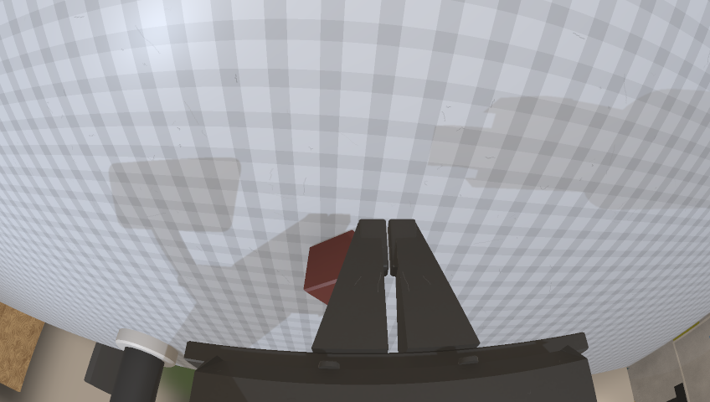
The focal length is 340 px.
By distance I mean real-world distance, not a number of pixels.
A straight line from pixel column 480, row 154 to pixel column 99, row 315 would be 18.0 in long.
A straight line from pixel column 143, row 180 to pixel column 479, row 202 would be 6.8 in long.
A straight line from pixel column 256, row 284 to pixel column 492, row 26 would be 8.2 in long.
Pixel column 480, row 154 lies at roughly 5.4 in from the camera.
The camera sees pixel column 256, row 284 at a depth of 9.0 in.
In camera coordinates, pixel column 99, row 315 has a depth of 13.2 in.
